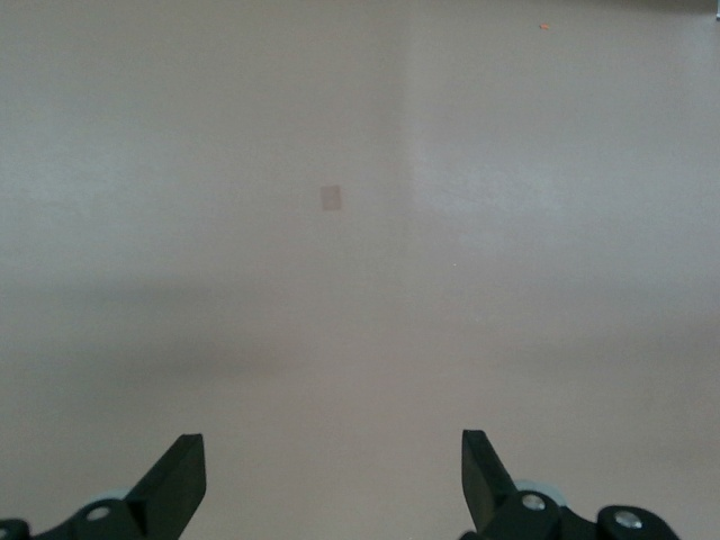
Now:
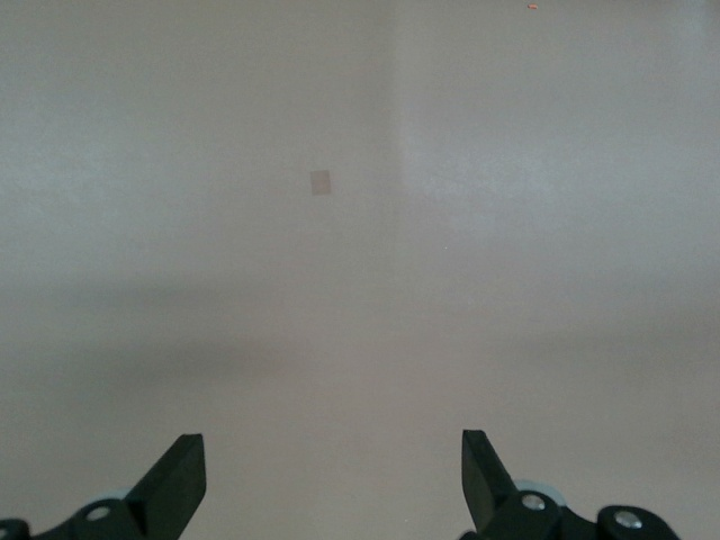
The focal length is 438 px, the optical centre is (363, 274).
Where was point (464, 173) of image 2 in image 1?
[474, 191]
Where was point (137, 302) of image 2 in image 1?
[145, 314]
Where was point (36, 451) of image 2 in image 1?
[39, 464]
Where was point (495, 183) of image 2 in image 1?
[505, 201]
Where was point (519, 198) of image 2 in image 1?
[528, 216]
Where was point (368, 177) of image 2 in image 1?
[378, 193]
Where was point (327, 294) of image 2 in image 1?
[336, 309]
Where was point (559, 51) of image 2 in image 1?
[570, 71]
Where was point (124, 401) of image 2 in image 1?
[129, 414]
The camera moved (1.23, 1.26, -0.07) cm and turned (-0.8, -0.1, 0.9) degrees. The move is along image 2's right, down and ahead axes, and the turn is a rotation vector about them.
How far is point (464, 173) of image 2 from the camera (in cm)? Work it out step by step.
Same point in image 1: (474, 191)
Lens distortion: small
With the camera's turn undone = (474, 191) rotated by (0.8, 0.1, -0.9) degrees = (474, 183)
Parallax in x = 474 - 464 = 10 px
Pixels from centre = 474 - 363 = 111 px
Depth = (focal length * move right - pixels from centre * move ahead) / parallax = (438 * 1.23 - 111 * (-0.07)) / 10 = (538.74 - (-7.77)) / 10 = 546.51 / 10 = 54.7 cm
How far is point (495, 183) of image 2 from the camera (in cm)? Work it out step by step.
Same point in image 1: (505, 201)
Lens distortion: small
With the camera's turn undone = (505, 201) rotated by (0.8, 0.1, -0.9) degrees = (505, 192)
Parallax in x = 505 - 495 = 10 px
Pixels from centre = 505 - 363 = 142 px
Depth = (focal length * move right - pixels from centre * move ahead) / parallax = (438 * 1.23 - 142 * (-0.07)) / 10 = (538.74 - (-9.94)) / 10 = 548.68 / 10 = 54.9 cm
